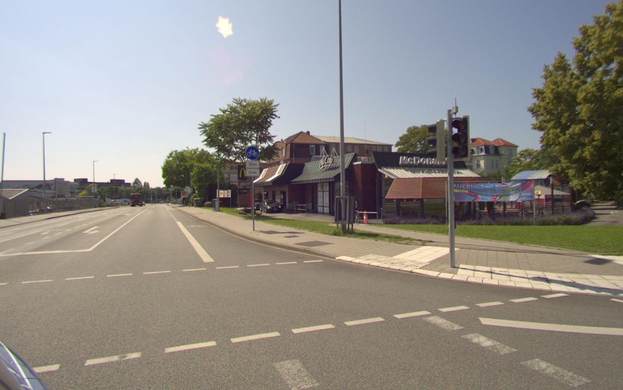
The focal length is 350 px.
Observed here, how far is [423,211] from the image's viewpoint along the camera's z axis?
25.7 meters

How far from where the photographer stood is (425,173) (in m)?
29.2

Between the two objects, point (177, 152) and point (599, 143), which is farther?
point (177, 152)

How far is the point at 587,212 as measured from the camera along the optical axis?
26855 mm

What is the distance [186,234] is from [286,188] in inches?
1000

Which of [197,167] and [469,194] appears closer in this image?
[469,194]

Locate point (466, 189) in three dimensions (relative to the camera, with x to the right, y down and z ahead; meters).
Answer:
(7.69, -0.27, 17.88)

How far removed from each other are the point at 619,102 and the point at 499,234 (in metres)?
11.5

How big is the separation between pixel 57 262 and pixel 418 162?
26.7m

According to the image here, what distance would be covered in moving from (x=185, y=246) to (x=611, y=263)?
34.5ft

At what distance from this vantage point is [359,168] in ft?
94.5

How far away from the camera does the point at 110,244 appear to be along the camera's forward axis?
1097 centimetres

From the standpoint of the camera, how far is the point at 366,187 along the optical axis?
28.7m

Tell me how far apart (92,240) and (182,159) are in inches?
2354

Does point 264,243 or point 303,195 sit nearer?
point 264,243

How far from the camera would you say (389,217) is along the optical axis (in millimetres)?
25519

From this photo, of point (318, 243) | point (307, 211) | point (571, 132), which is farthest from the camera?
point (307, 211)

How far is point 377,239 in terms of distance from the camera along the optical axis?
10787 mm

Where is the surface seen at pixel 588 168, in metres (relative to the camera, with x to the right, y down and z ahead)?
(15.14, -1.43, 20.02)

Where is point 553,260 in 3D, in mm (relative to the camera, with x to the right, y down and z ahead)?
(5193, 1360, 7869)

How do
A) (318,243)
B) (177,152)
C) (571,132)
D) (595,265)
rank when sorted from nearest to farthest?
(595,265), (318,243), (571,132), (177,152)

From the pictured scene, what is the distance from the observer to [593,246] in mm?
9163

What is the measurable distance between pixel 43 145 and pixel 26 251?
1501 inches
